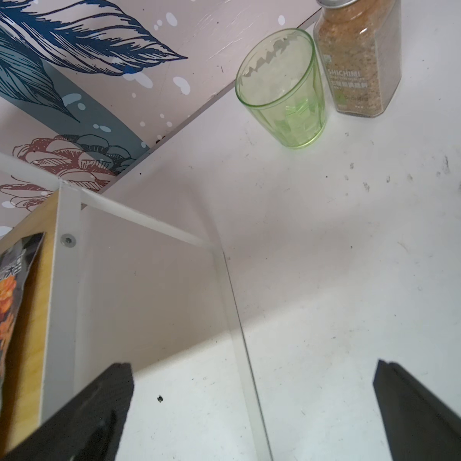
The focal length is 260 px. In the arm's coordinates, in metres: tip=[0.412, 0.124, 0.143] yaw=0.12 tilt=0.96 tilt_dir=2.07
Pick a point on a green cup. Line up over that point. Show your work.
Green cup: pixel (298, 116)
Spot straight below the gripper: (332, 360)
Offset right in the picture ≈ 0.003 m
Offset up in the picture ≈ 0.185 m
Picture right, in the arm's axes = (cos(yaw), sin(yaw)) = (cos(0.12), sin(0.12)) = (0.993, 0.120)
Picture up, in the arm's axes = (-sin(yaw), cos(yaw)) = (-0.120, 0.993)
Move = offset right × picture right + offset up × picture up = 0.003 × (0.993, 0.120) + 0.185 × (-0.120, 0.993) = (-0.019, 0.184) m
New position = tip + move = (0.412, 0.124) + (-0.019, 0.184) = (0.393, 0.308) m
Distance to move = √((-0.019)² + 0.184²) = 0.185 m
Lined up before the move (within 0.02 m)? 0.185 ≥ 0.02, so no
